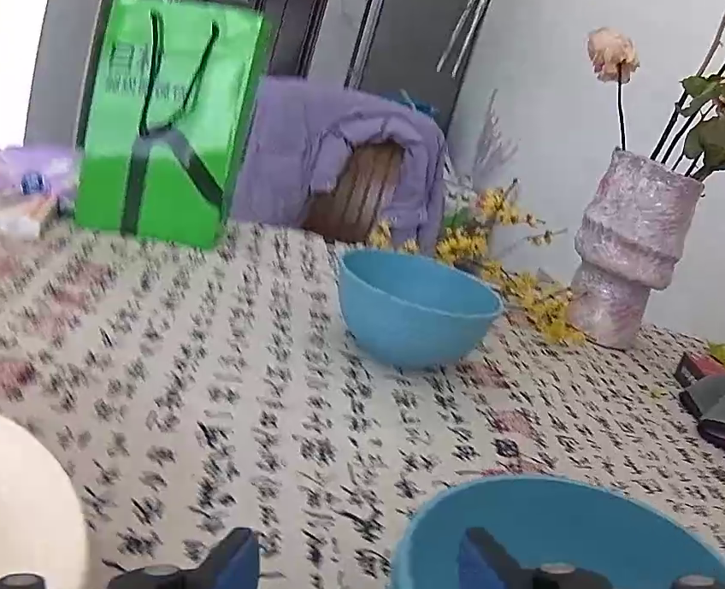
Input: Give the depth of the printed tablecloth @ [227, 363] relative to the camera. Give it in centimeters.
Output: The depth is 47.3 cm.
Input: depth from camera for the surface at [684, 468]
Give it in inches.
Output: I'd say 19.9 in.
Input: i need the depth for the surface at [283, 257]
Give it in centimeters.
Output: 74.0 cm from the camera.
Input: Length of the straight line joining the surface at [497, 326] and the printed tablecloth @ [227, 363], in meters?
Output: The distance is about 0.348 m.
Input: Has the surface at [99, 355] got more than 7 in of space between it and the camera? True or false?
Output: True.
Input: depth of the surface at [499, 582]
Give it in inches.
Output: That's 4.0 in.
